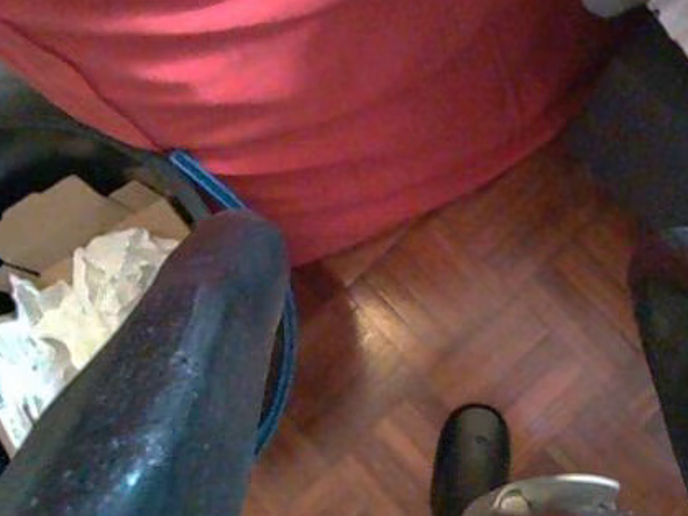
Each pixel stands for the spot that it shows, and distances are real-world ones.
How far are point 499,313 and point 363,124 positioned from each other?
0.894 ft

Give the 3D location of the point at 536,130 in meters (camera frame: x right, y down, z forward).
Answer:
(0.182, -0.121, 0.610)

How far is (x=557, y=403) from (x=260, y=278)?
59.4cm

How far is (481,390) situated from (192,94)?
1.365 ft

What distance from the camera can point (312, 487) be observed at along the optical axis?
2.135ft

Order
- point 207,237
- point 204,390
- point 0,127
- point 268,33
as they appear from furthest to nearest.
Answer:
point 0,127, point 268,33, point 207,237, point 204,390

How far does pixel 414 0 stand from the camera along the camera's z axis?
406 mm

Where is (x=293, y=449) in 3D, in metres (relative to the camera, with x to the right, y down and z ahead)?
(-0.048, 0.184, 0.658)

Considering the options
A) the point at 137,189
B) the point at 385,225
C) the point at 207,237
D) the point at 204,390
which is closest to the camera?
the point at 204,390

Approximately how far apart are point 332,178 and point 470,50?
0.142 m

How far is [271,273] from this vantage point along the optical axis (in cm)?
9.1

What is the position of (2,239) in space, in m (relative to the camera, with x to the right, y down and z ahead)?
(-0.259, -0.015, 0.529)

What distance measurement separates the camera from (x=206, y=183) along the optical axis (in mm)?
428

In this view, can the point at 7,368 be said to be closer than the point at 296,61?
No

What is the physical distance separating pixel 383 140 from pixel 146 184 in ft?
0.594

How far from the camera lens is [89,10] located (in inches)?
10.31

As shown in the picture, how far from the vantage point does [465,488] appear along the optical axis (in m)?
0.593

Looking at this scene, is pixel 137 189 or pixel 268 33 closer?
pixel 268 33

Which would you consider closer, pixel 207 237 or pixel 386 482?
pixel 207 237

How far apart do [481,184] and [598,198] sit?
0.387ft

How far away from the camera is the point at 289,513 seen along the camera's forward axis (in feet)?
2.135

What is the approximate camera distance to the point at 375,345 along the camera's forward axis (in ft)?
2.162

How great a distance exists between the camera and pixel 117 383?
63 millimetres
